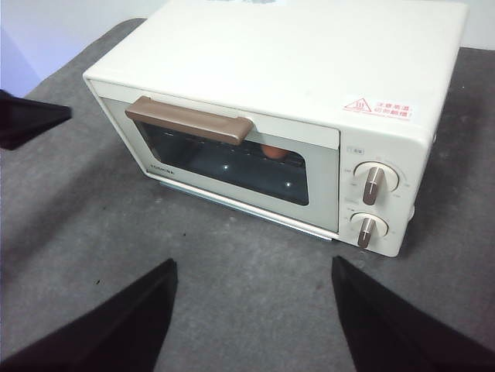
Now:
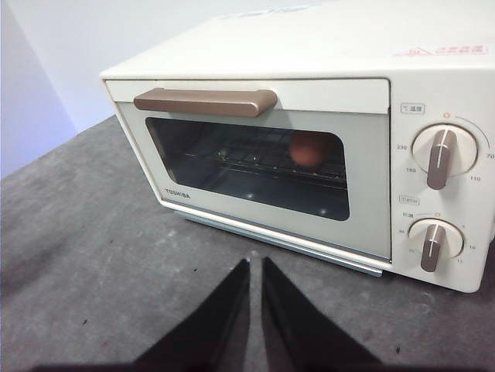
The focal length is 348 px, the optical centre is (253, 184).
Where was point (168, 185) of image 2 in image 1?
[154, 163]
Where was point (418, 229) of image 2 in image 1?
[357, 218]
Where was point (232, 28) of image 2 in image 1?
[204, 17]
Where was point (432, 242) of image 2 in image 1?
[365, 233]
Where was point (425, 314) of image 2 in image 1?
[361, 268]
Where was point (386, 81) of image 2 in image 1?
[337, 131]
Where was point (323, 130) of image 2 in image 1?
[290, 149]
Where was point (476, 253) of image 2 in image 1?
[396, 236]
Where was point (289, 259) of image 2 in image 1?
[261, 225]
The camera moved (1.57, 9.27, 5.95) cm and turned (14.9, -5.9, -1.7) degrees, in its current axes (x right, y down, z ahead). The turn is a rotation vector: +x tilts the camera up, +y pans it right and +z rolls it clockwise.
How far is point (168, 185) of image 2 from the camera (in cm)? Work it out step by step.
Same point in image 1: (154, 163)
Lens distortion: small
Without the rotation = (154, 163) rotated by (-14.9, 5.9, 1.7) degrees = (190, 252)
Shift in y = 252 - 185 = 67 px
Pixels from centre = 252 - 184 = 68 px
Depth = (focal length · move down - pixels from centre · move ahead) / shift = (348 · 9.27 - 68 · 5.95) / 67 = (3225.96 - 404.6) / 67 = 2821.36 / 67 = 42.1 cm
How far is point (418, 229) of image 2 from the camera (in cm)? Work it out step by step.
Same point in image 1: (357, 218)
Lens distortion: small
Without the rotation = (357, 218) rotated by (-14.9, 5.9, 1.7) degrees = (403, 321)
Shift in y = 321 - 229 = 92 px
Pixels from centre = 321 - 184 = 137 px
Depth = (focal length · move down - pixels from centre · move ahead) / shift = (348 · 9.27 - 137 · 5.95) / 92 = (3225.96 - 815.15) / 92 = 2410.81 / 92 = 26.2 cm
